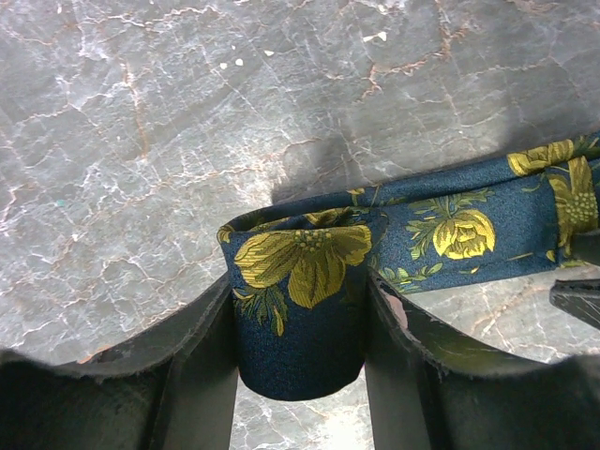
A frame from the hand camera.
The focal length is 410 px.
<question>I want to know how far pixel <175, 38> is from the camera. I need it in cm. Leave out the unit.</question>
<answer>18</answer>
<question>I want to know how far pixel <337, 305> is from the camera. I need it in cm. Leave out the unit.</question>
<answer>11</answer>
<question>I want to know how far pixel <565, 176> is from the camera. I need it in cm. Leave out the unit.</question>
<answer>15</answer>
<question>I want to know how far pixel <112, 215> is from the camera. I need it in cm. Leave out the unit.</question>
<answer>20</answer>
